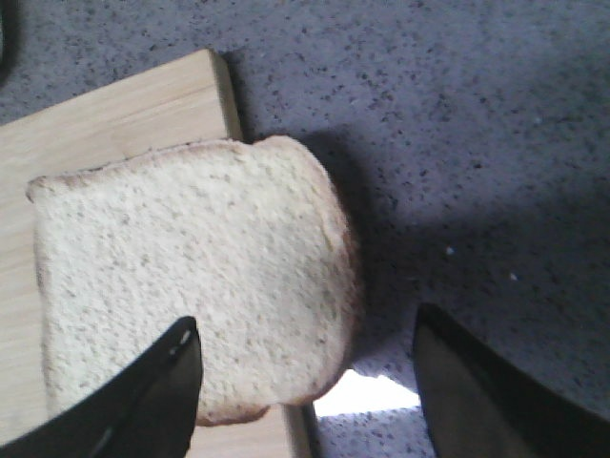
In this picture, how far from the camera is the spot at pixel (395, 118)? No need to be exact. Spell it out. Twenty centimetres
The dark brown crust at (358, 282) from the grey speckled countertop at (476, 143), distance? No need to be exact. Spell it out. Eight centimetres
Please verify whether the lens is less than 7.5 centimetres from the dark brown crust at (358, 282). No
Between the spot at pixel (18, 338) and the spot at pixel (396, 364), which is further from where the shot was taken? The spot at pixel (18, 338)
